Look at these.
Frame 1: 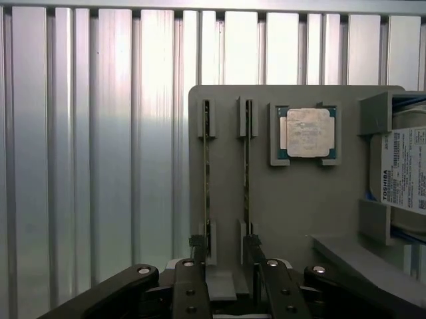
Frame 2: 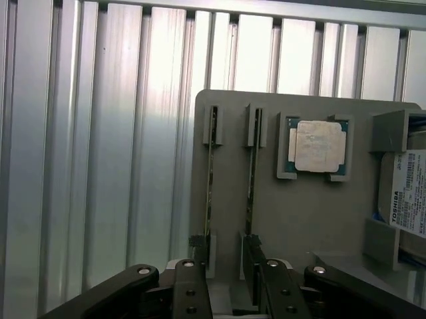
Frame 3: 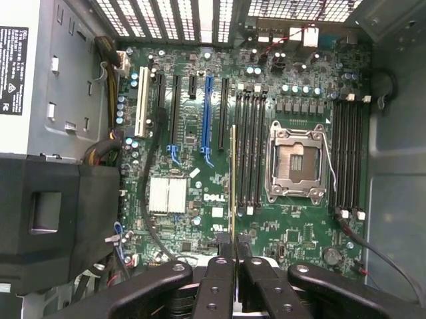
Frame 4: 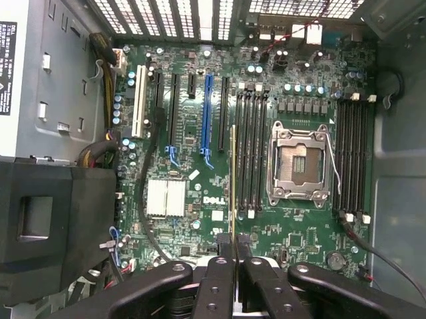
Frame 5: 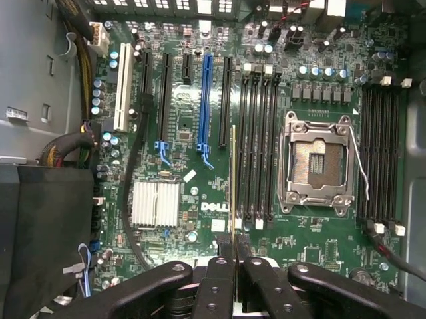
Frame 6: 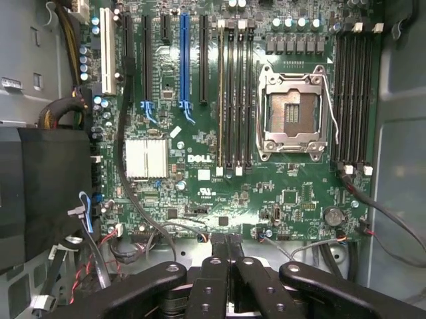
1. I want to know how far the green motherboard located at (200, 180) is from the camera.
about 30 cm
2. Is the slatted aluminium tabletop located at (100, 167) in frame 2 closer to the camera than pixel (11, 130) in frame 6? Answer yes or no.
no
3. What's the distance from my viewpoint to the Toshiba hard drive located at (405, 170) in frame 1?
about 20 cm
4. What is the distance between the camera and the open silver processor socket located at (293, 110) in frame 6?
about 28 cm
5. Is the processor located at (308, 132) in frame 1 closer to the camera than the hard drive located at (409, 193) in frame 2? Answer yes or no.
no
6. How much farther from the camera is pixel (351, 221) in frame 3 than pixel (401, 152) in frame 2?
13 cm
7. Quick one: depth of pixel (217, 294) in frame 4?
about 8 cm
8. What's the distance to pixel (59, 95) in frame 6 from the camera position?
about 26 cm
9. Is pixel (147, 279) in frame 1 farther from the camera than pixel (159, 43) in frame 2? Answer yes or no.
no
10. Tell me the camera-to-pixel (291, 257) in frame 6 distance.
about 30 cm
